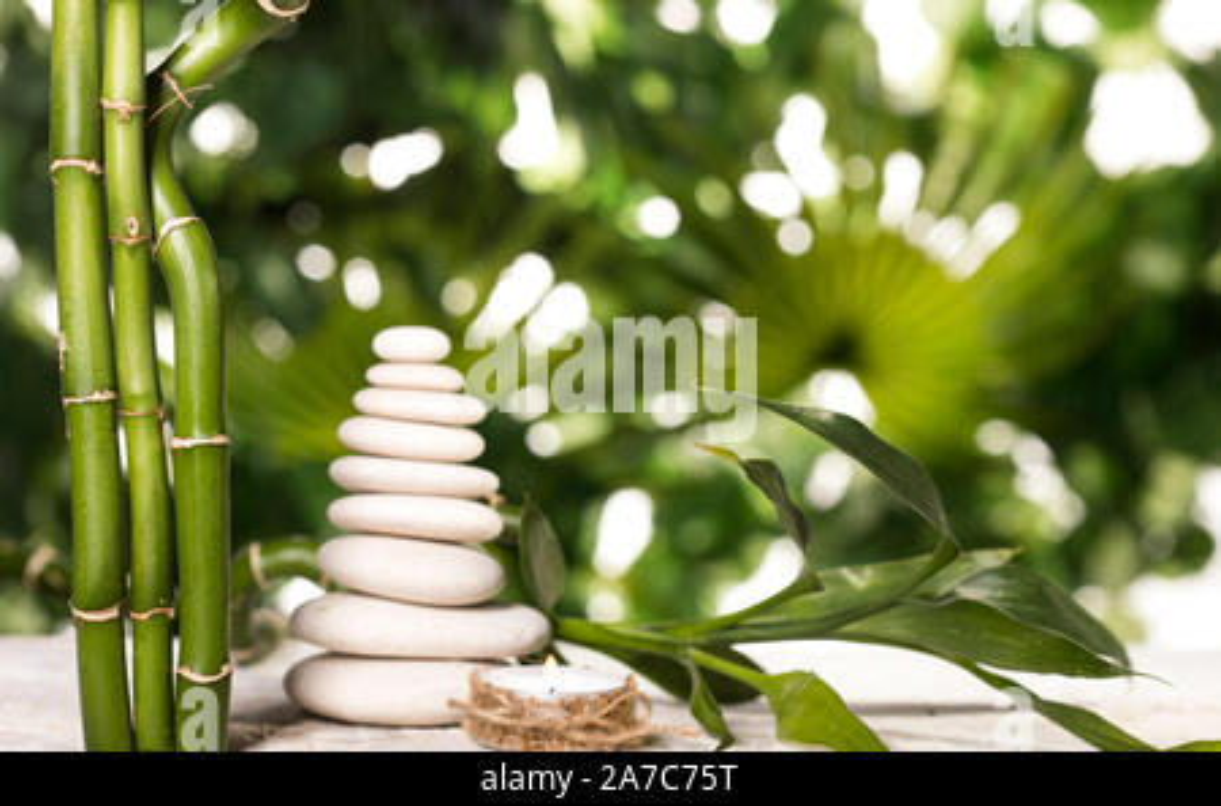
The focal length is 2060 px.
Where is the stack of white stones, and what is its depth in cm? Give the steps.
Pixel: (408, 552)
Opposite edges: (397, 723), (427, 329)
Span in pixels = sqrt((427 - 397)**2 + (723 - 329)**2) = 395 px
True span ~ 10.8 cm
Depth = focal length * true span / span in pixels = 2060 * 10.8 / 395 = 56.3 cm
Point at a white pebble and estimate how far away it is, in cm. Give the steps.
Pixel: (419, 628)
Opposite edges: (291, 622), (549, 636)
Span in pixels = sqrt((549 - 291)**2 + (636 - 622)**2) = 258 px
True span ~ 7.0 cm
Depth = focal length * true span / span in pixels = 2060 * 7.0 / 258 = 55.9 cm
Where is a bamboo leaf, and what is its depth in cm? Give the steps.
Pixel: (980, 639)
Opposite edges: (837, 633), (1130, 671)
Span in pixels = sqrt((1130 - 837)**2 + (671 - 633)**2) = 295 px
True span ~ 8.1 cm
Depth = focal length * true span / span in pixels = 2060 * 8.1 / 295 = 56.6 cm
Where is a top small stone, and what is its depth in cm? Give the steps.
Pixel: (411, 346)
Opposite edges: (375, 346), (449, 346)
Span in pixels = 449 - 375 = 74 px
True span ~ 2.0 cm
Depth = focal length * true span / span in pixels = 2060 * 2.0 / 74 = 55.7 cm
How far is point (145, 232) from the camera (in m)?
0.50
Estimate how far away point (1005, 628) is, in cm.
56.2
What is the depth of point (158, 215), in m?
0.50
